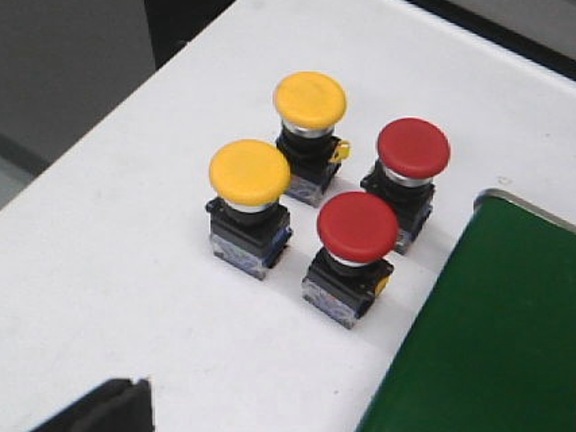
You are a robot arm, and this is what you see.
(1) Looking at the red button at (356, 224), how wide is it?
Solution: roughly 3.7 centimeters
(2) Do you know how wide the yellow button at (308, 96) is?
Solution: roughly 3.7 centimeters
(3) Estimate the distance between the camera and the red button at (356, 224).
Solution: roughly 30.6 centimeters
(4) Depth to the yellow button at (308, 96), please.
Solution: roughly 34.3 centimeters
